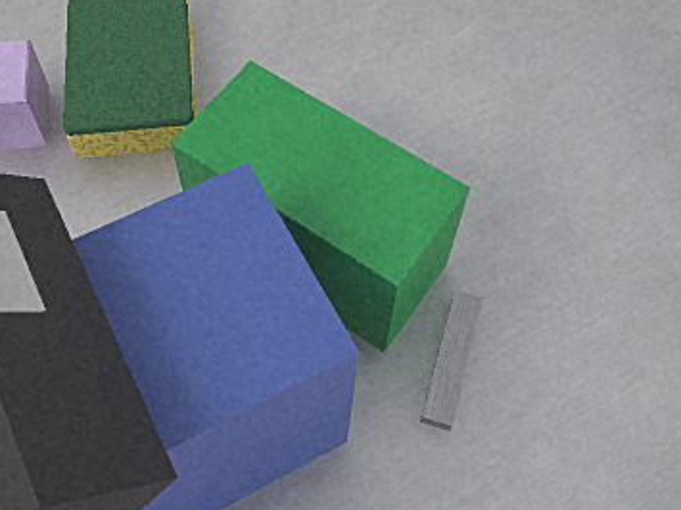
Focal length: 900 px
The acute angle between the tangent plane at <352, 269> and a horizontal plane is 89 degrees.
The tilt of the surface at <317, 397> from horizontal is 90 degrees.
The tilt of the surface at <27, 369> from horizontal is 47 degrees.
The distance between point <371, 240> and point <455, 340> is 8 centimetres.
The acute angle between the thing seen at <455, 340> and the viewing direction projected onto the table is 13 degrees.
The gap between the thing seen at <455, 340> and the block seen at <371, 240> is 1 centimetre.
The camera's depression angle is 63 degrees.
